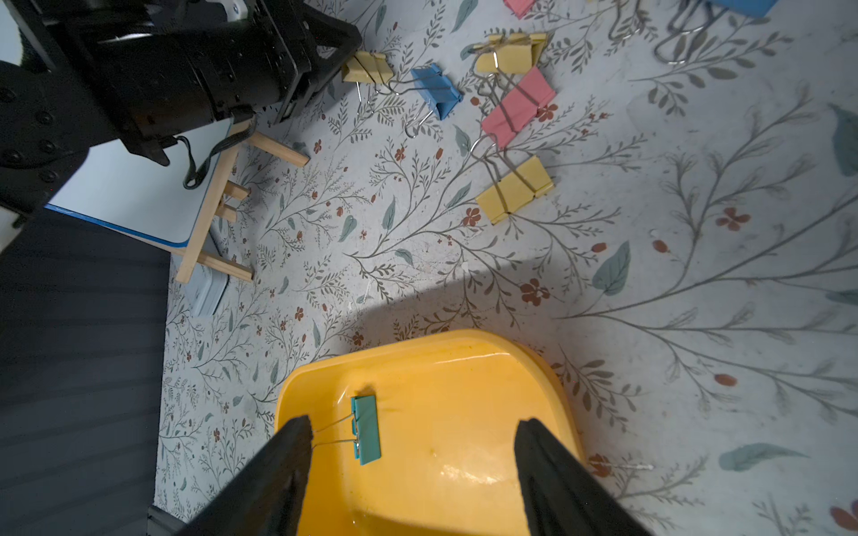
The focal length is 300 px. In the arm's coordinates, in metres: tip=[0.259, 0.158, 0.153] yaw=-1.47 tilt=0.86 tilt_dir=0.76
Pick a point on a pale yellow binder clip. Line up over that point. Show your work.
Pale yellow binder clip: pixel (367, 67)
Spot straight below the gripper: (537, 374)
Error right in the image ≈ -0.142 m
Error up in the image ≈ 0.272 m
Image right, in the arm's axes = (cos(yaw), sin(yaw)) = (cos(-1.47), sin(-1.47)) = (0.101, -0.995)
Image up, in the arm's axes = (-sin(yaw), cos(yaw)) = (0.995, 0.101)
Move = error right * image right + error up * image up = -0.142 * (0.101, -0.995) + 0.272 * (0.995, 0.101) = (0.256, 0.169) m
New position = tip + move = (0.259, 0.158) + (0.256, 0.169) = (0.515, 0.327) m
Length of the move = sqrt(0.256^2 + 0.169^2) = 0.307 m
Lined up to begin with (within 0.02 m)? 0.307 >= 0.02, so no
